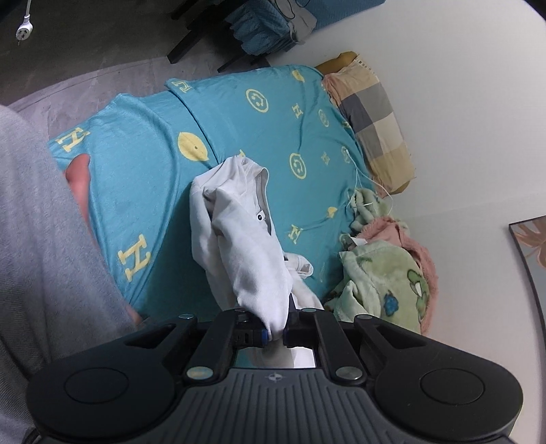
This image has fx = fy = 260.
- Give a pixel on a teal bedsheet, and its distance along the optical axis in centimetres.
= <143, 191>, 31cm
- Where in the image do you see the checked pillow, and how far from the camera (in centimetres)?
= <371, 116>, 106cm
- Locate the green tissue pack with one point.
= no green tissue pack visible
